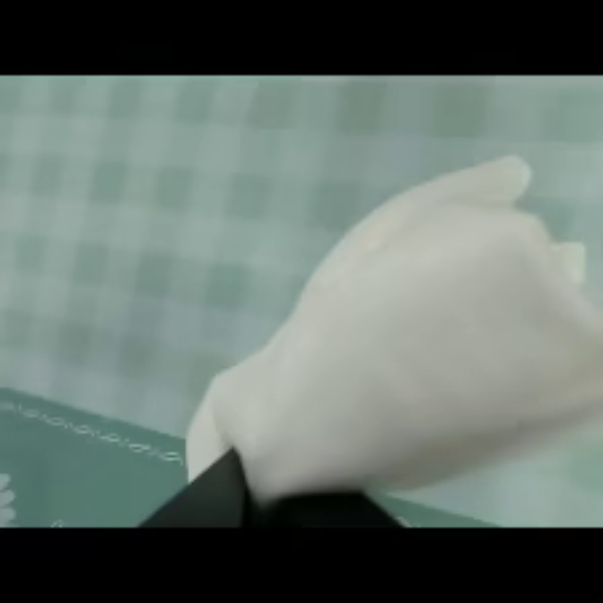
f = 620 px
Q1. Any idea how far the surface at column 318, row 235 is from the surface at column 181, row 181?
A1. I'd say 14.5 cm.

Q2. does the surface at column 181, row 181 exceed 20 cm in distance from the camera
Reply YES or NO.
A2. YES

Q3. Depth to the surface at column 127, row 211, please.
A3. Around 58.7 cm.

Q4. Depth-wise, which is further back, the surface at column 240, row 488 or the surface at column 553, row 214?
A4. The surface at column 553, row 214.

Q5. Ranking the surface at column 318, row 235 and the surface at column 585, row 214 by distance from the camera, which comes out farther?
A5. The more distant is the surface at column 318, row 235.

Q6. If you measured straight from the surface at column 240, row 488 to the surface at column 585, row 214 with a ruler, what would you get?
A6. Around 36.9 cm, point to point.

Q7. Where along the depth axis is the surface at column 138, row 324, counting from the camera?
A7. Looks like 57.8 cm.

